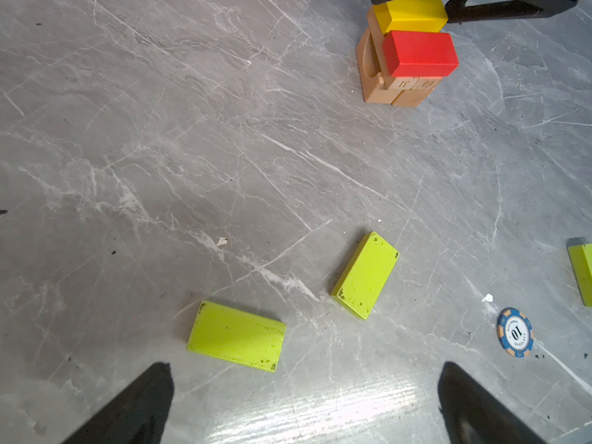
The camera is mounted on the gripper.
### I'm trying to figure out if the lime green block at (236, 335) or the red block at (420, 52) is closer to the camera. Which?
The lime green block.

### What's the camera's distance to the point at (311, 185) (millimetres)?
240mm.

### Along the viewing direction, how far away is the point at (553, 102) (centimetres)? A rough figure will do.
34cm.

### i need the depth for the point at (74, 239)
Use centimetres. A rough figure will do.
19cm.

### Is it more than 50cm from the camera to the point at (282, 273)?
No.

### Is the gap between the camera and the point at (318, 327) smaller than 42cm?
Yes.

